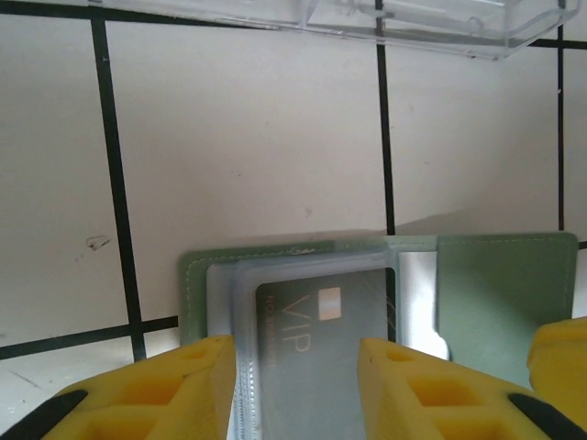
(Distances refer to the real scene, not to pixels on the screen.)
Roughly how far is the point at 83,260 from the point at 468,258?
14.4 centimetres

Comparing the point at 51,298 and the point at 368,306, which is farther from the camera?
the point at 368,306

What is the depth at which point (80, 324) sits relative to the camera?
0.375 feet

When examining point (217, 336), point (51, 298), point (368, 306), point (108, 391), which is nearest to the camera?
point (108, 391)

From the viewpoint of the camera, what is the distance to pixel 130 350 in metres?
0.120

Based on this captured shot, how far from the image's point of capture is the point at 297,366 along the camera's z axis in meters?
0.125

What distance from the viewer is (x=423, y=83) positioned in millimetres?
149

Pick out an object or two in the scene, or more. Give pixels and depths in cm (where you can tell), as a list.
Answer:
- clear tray (413,22)
- tiles (249,137): 12.8 cm
- open wallet (500,285)
- black card (316,321): 12.6 cm

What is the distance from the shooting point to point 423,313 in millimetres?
153

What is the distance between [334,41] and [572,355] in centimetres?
12.4

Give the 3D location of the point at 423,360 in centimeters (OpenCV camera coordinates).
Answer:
(2.7, 2.9, 7.5)

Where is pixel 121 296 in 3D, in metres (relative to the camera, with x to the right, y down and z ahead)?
(-0.056, 0.024, 0.118)

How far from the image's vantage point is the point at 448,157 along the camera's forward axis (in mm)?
156

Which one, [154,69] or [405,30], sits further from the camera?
[405,30]

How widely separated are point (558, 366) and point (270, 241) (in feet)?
0.303

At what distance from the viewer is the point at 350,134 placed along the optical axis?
0.460 feet

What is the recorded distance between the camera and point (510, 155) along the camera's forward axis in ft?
0.547

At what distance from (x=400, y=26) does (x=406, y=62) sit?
0.014 meters
